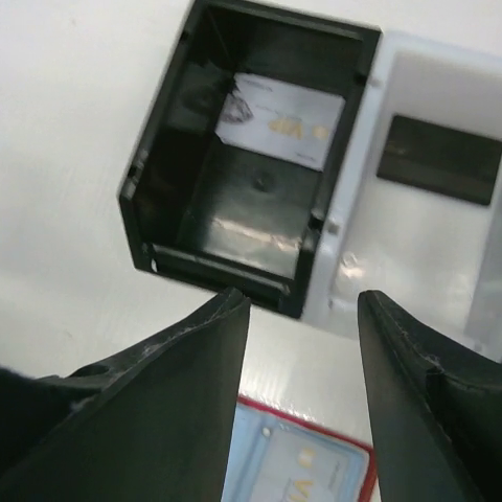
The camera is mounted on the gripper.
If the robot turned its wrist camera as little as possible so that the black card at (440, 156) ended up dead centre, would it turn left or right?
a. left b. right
b
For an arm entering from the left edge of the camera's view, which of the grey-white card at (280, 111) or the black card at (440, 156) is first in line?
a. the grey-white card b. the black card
a
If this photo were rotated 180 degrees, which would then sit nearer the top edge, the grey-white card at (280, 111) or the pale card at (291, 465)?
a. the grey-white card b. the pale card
b
